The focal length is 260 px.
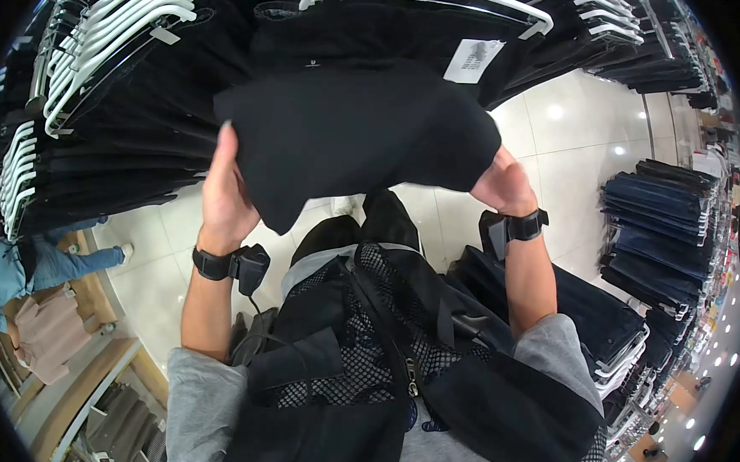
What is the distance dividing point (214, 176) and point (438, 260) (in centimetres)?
138.9

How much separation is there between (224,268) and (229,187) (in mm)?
109

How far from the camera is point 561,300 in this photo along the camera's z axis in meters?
0.81

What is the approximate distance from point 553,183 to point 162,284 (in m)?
2.55

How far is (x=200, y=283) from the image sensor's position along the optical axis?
0.27 meters

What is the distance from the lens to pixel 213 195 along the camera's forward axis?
20.9 cm

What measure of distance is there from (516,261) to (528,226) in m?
0.06

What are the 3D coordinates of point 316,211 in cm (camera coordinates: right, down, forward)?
(-27.1, -9.9, 129.2)

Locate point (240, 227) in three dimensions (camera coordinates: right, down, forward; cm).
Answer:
(-14.6, -0.4, 26.9)

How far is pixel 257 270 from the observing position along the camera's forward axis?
279 millimetres

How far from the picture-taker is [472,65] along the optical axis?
377mm

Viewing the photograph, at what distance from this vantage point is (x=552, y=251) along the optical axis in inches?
55.86

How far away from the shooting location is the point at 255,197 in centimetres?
23.1

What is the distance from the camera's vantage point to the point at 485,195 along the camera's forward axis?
29.8 centimetres

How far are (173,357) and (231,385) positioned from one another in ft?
0.31

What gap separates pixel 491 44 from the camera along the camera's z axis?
30.7 cm

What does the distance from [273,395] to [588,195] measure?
84.77 inches

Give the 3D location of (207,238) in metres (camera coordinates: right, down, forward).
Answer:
(-0.181, 0.008, 0.250)
